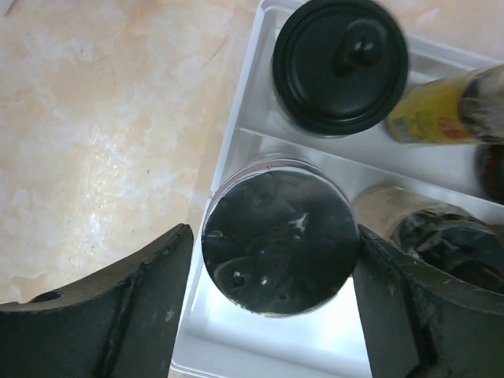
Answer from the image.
The gripper's remaining advance to be level with the black-lidded jar located at x=339, y=63 is 0.038 m.
To center on the black-lidded jar located at x=339, y=63, the arm must translate right.
